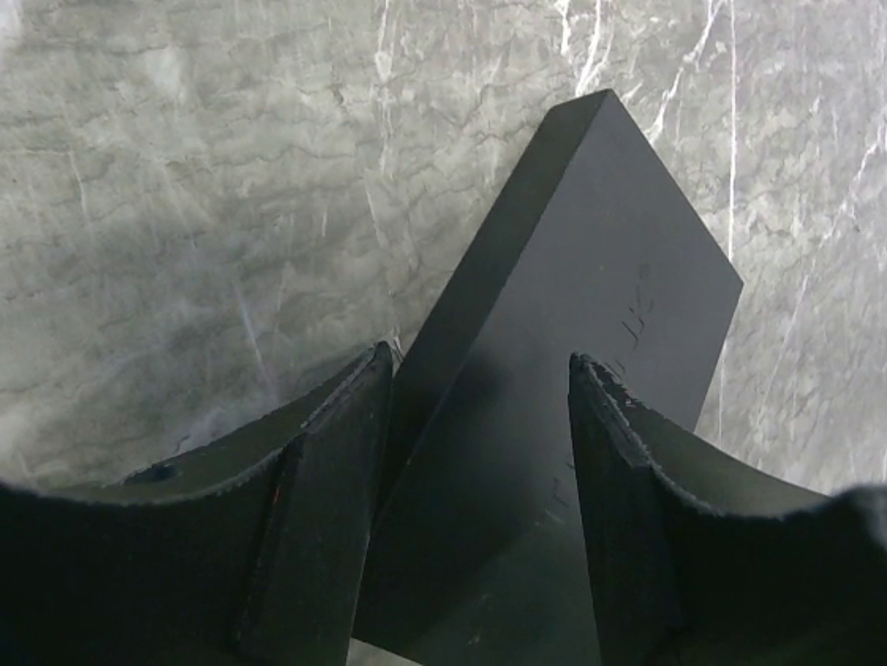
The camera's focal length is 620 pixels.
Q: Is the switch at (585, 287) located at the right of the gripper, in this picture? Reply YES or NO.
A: YES
